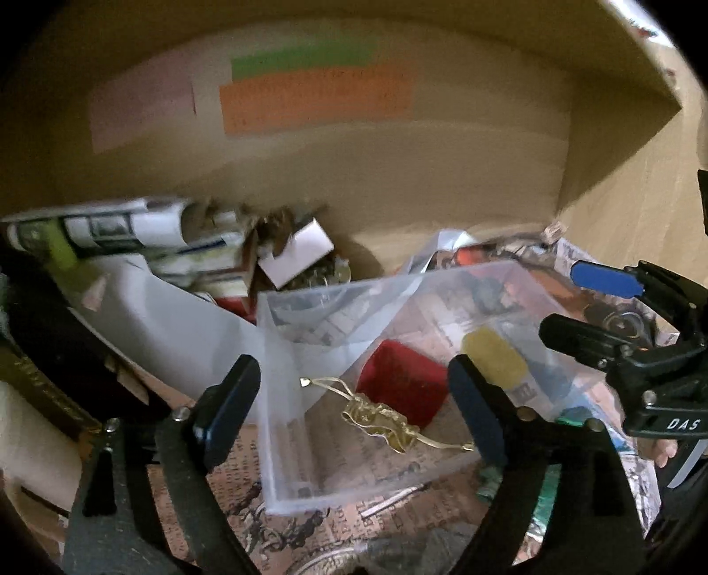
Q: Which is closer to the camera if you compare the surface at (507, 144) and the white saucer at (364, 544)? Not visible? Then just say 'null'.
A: null
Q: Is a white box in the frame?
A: yep
